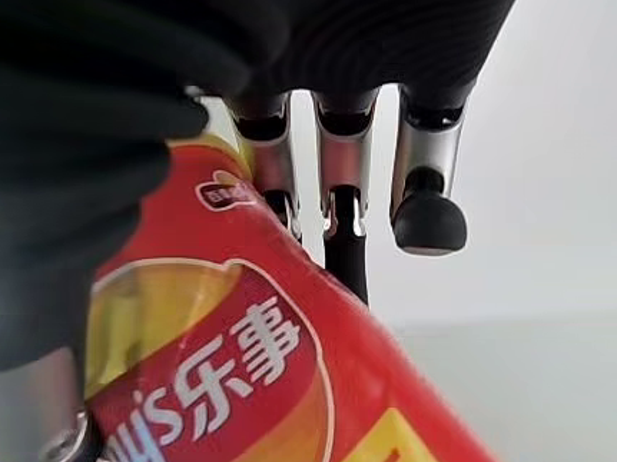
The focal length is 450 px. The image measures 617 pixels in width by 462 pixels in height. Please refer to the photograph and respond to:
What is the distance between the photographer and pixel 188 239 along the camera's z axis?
0.307 feet

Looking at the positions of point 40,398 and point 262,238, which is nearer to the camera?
point 40,398

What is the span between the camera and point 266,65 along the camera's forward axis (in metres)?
0.071

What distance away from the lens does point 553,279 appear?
0.529 metres

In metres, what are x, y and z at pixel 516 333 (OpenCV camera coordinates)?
(0.264, 0.131, 0.550)

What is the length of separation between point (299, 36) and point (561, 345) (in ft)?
1.967

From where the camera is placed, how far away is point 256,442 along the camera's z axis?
7.5 centimetres

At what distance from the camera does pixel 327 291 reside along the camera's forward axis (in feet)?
0.301

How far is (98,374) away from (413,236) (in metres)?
0.087

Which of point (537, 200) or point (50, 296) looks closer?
point (50, 296)

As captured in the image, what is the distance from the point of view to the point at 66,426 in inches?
3.02

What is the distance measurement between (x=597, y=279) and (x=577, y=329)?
0.069 metres

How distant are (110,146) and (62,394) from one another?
4.2 cm

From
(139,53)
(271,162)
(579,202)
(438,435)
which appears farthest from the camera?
(579,202)

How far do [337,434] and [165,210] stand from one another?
57mm

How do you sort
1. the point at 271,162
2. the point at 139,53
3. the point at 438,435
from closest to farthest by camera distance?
the point at 139,53 < the point at 438,435 < the point at 271,162

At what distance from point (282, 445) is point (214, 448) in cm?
1.2

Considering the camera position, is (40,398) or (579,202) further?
(579,202)

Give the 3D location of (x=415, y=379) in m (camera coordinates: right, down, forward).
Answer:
(0.021, 0.030, 0.087)

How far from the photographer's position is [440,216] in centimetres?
12.8

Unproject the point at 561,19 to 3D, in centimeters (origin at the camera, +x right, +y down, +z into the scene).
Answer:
(26.3, -21.8, 47.2)

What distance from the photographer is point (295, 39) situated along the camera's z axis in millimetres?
72

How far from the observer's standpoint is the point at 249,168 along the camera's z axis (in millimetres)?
148
